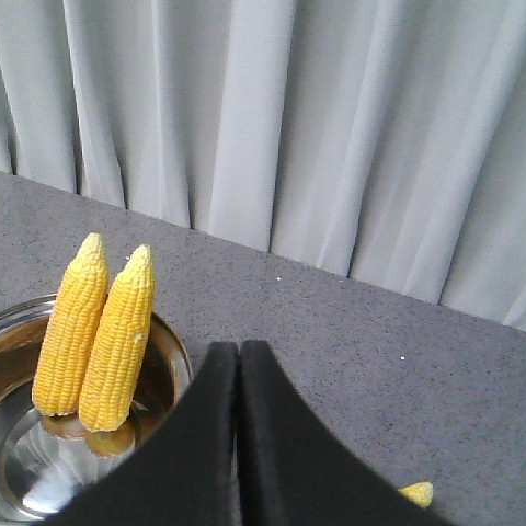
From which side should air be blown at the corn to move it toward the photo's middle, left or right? left
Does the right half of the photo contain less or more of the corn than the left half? less
